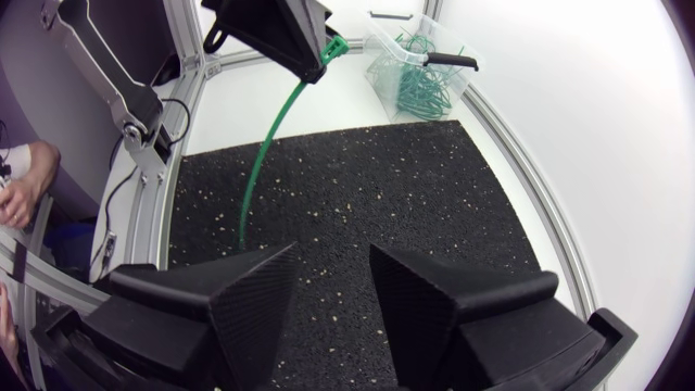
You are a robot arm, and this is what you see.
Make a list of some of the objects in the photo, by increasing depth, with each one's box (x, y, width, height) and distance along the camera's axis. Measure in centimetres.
- clear plastic bin: [364, 13, 119, 110]; 37.9 cm
- black rubber mat: [169, 122, 370, 267]; 39.0 cm

